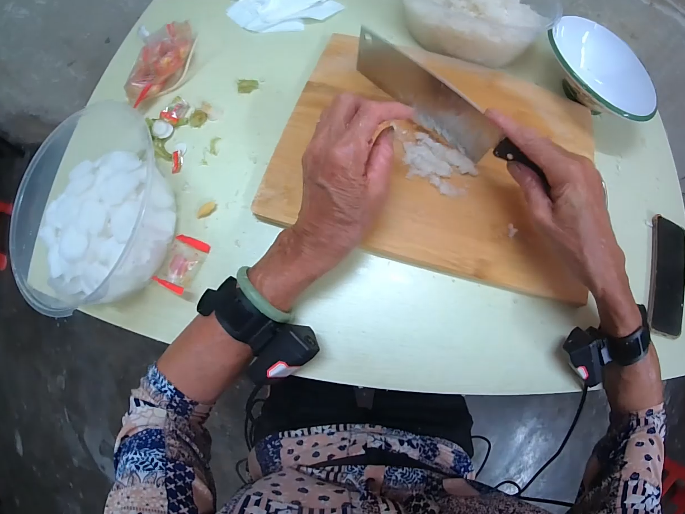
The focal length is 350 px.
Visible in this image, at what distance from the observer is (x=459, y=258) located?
1.051 feet

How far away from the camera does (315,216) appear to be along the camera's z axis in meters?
0.277

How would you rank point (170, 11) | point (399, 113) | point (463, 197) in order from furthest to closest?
point (170, 11), point (463, 197), point (399, 113)

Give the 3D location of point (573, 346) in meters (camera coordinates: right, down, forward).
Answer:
(0.216, 0.090, 0.265)

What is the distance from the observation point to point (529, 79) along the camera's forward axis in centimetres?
38.9

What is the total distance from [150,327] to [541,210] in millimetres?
399

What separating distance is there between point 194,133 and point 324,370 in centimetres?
31.9

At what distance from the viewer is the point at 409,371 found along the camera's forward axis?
319mm

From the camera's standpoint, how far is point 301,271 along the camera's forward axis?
0.283m

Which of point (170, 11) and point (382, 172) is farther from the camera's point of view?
point (170, 11)

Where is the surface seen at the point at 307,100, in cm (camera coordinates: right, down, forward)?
(-4.2, -18.3, 37.3)

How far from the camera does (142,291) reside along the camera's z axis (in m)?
0.343

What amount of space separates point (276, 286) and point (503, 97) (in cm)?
34.4

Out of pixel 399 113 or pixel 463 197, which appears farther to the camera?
pixel 463 197

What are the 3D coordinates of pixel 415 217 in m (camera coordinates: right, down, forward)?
(0.071, -0.038, 0.332)

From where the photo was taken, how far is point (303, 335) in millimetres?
286

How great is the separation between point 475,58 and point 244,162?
0.326m

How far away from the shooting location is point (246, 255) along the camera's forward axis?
0.355 metres

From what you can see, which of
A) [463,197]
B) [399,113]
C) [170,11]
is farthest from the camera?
[170,11]

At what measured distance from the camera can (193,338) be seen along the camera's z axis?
0.952 feet

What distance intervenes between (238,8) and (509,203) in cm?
49.6

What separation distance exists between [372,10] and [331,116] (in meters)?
0.299
